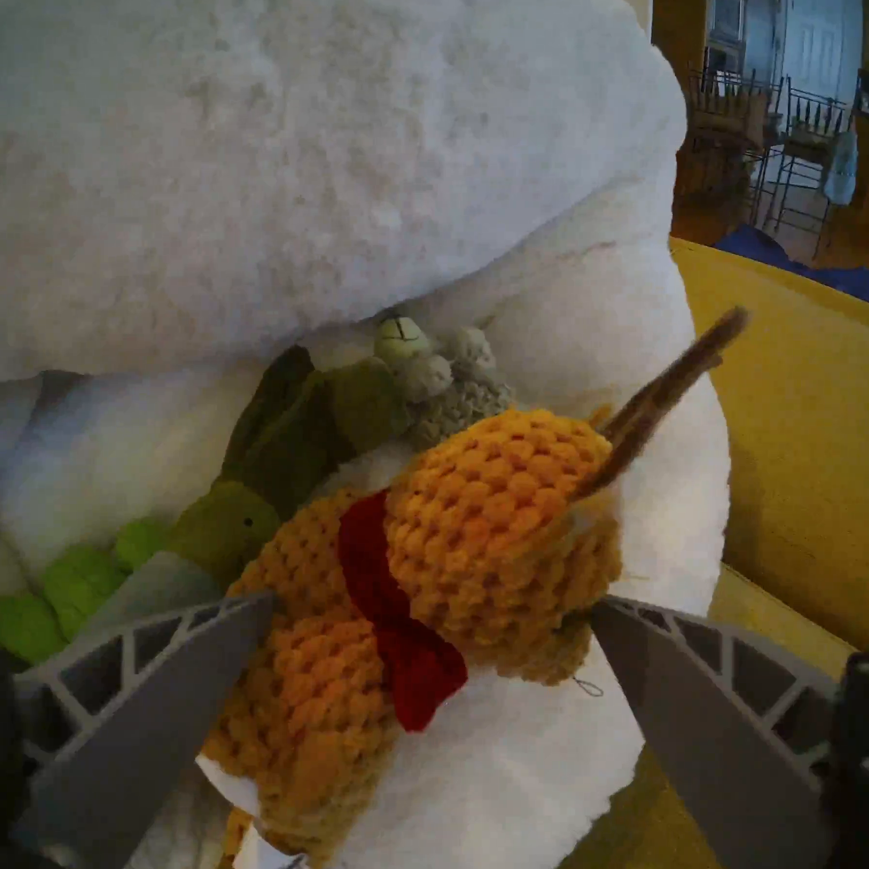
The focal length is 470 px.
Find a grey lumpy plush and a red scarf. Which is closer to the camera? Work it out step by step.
Grey lumpy plush: pixel (443, 387), depth ≈ 20.8 cm
Red scarf: pixel (398, 637), depth ≈ 11.2 cm
Comparison: 11.2 < 20.8
Closer: red scarf
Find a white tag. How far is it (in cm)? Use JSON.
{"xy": [266, 867], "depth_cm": 10.5}
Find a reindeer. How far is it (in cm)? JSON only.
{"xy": [410, 577], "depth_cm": 10.6}
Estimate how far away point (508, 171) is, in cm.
16.5
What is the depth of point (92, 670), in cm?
7.0
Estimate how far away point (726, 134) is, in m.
2.288
